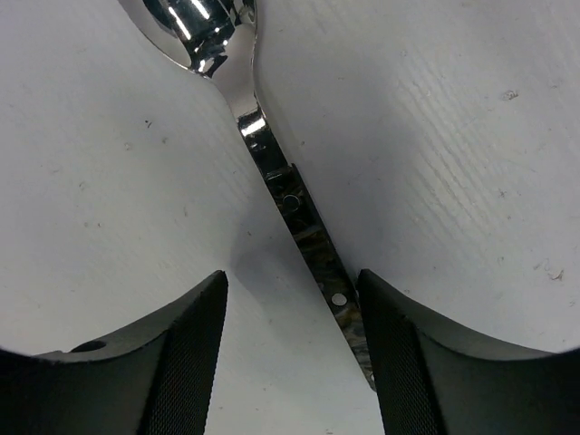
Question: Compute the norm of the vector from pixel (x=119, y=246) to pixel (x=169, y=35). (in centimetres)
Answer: 9.4 cm

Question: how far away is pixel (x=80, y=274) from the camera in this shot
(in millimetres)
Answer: 172 mm

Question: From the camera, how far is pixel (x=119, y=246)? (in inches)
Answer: 6.4 in

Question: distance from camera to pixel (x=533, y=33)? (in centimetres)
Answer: 11.0 cm

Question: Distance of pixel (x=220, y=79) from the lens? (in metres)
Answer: 0.123 m

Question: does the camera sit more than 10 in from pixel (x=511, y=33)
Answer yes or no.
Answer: No

